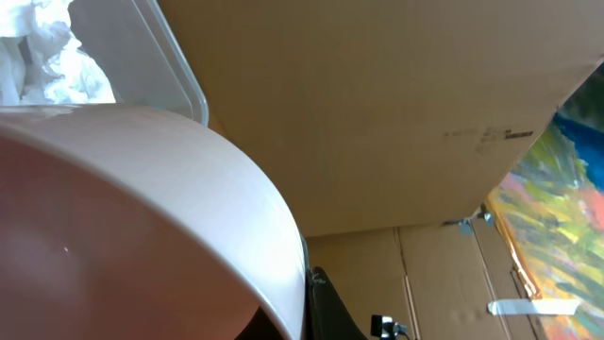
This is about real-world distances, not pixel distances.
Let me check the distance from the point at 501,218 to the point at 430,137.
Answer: 72.5 centimetres.
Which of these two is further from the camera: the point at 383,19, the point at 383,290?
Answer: The point at 383,290.
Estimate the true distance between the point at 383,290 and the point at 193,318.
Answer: 116.0 centimetres.
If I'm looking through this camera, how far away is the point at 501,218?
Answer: 122.8 centimetres.
